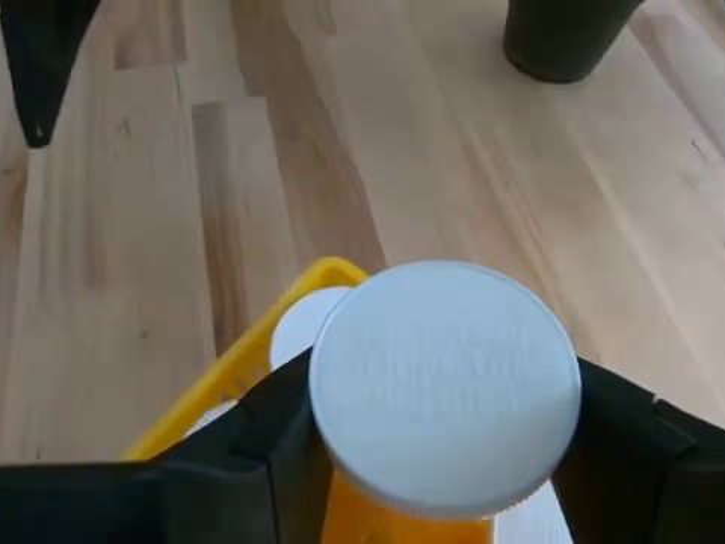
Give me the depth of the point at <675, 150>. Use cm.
29.1
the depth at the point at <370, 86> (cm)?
31.2
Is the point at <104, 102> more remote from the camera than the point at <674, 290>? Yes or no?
Yes
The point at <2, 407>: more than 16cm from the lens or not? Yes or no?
Yes
